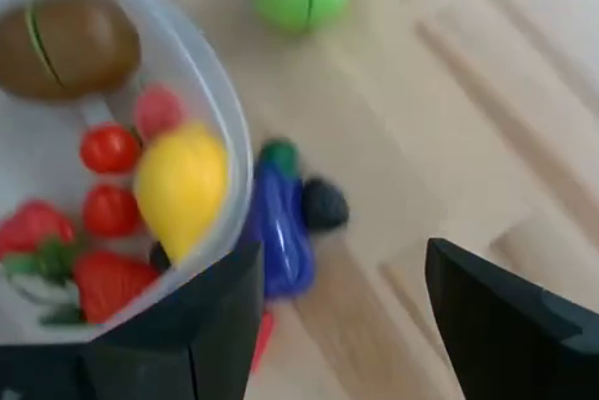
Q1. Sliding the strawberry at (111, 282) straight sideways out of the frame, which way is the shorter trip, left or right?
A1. left

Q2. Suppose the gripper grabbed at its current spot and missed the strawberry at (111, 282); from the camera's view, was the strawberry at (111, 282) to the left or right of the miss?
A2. left

